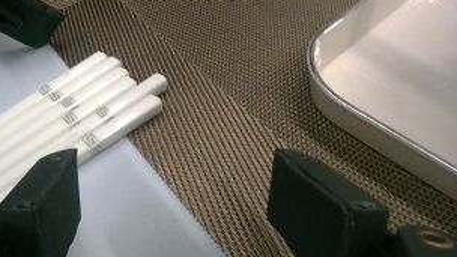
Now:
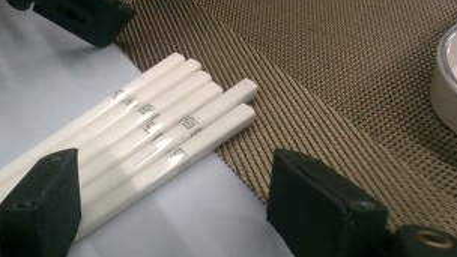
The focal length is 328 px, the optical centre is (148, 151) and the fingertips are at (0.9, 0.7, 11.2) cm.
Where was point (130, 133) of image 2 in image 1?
[51, 122]
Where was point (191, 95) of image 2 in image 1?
[108, 88]
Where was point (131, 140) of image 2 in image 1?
[52, 129]
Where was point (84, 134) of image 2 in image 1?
[12, 124]
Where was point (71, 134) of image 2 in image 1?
[0, 125]
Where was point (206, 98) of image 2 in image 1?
[120, 91]
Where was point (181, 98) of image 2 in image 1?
[98, 91]
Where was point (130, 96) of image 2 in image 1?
[54, 91]
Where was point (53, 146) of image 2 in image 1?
out of view
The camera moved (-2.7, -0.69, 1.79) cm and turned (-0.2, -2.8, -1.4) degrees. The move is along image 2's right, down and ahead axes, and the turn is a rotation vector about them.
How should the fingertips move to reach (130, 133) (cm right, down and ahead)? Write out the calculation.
In image 1: (51, 122)
Lens distortion: small
With the camera's turn undone = (51, 122) rotated by (0.2, 2.8, 1.4) degrees = (69, 119)
Parallax in x = 69 - 130 = -61 px
Pixels from centre = 69 - 148 = -79 px
Depth = (focal length * move right - pixels from centre * move ahead) / parallax = (328 * (-2.7) - (-79) * 1.79) / (-61) = (-885.6 - (-141.41)) / (-61) = -744.19 / (-61) = 12.2 cm
Right of the camera = (x - centre x) * depth / focal length = (130 - 148) * 12.2 / 328 = -0.7 cm
Down from the camera = (y - centre y) * depth / focal length = (133 - 151) * 12.2 / 328 = -0.7 cm
From the fingertips = (right, down, depth) - fingertips = (-0.7, -0.7, 12.2) - (0.9, 0.7, 11.2) = (-1.6, -1.4, 1.0) cm
Between the fingers? maybe
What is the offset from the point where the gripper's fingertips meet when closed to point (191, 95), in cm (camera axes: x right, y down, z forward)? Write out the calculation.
In image 1: (108, 88)
Lens distortion: small
With the camera's turn undone = (108, 88) rotated by (0.2, 2.8, 1.4) degrees = (126, 86)
Parallax in x = 126 - 191 = -65 px
Pixels from centre = 126 - 148 = -22 px
Depth = (focal length * move right - pixels from centre * move ahead) / parallax = (328 * (-2.7) - (-22) * 1.79) / (-65) = (-885.6 - (-39.38)) / (-65) = -846.22 / (-65) = 13.0 cm
Right of the camera = (x - centre x) * depth / focal length = (191 - 148) * 13.0 / 328 = 1.7 cm
Down from the camera = (y - centre y) * depth / focal length = (95 - 151) * 13.0 / 328 = -2.2 cm
From the fingertips = (right, down, depth) - fingertips = (1.7, -2.2, 13.0) - (0.9, 0.7, 11.2) = (0.8, -2.9, 1.8) cm
Between the fingers? no
